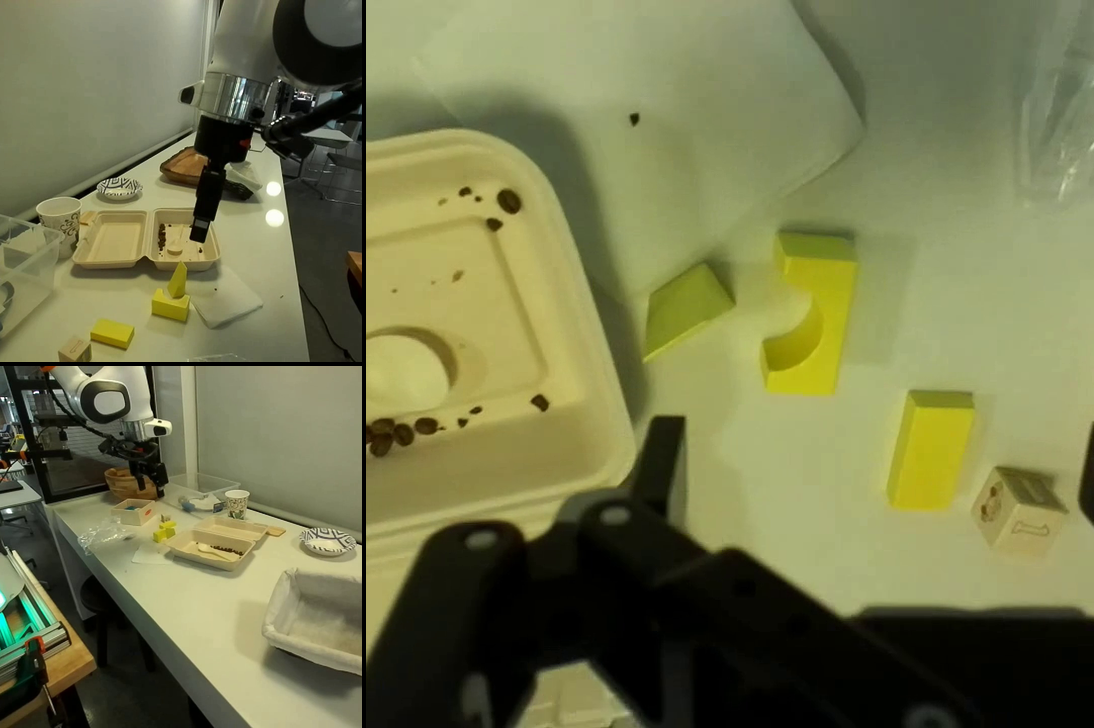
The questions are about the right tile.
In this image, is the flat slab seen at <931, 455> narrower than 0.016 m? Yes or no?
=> no
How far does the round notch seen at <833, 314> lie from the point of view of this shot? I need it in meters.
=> It's roughly 0.300 m from the lens.
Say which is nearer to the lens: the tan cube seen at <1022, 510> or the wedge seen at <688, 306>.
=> Should be the wedge.
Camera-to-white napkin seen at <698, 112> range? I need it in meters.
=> The camera is 0.283 m from the white napkin seen at <698, 112>.
